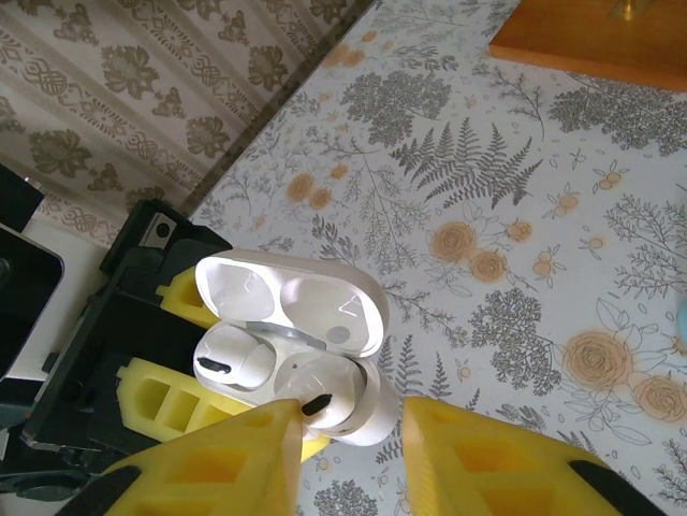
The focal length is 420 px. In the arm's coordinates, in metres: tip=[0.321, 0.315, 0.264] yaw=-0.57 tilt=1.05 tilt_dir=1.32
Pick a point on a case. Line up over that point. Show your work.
Case: at (365, 413)
Going straight down, the gripper lands at: (359, 420)
Error right in the picture ≈ 0.001 m
Error up in the picture ≈ 0.003 m
Picture right, in the arm's axes = (cos(yaw), sin(yaw)) = (cos(-0.57), sin(-0.57)) = (0.842, -0.540)
Picture up, in the arm's axes = (-sin(yaw), cos(yaw)) = (0.540, 0.842)
Move = error right × picture right + error up × picture up = 0.001 × (0.842, -0.540) + 0.003 × (0.540, 0.842) = (0.002, 0.002) m
New position = tip + move = (0.321, 0.315) + (0.002, 0.002) = (0.323, 0.317) m
Length of the move = √(0.002² + 0.002²) = 0.003 m
Lined up before moving (within 0.02 m)? 0.003 < 0.02, so yes
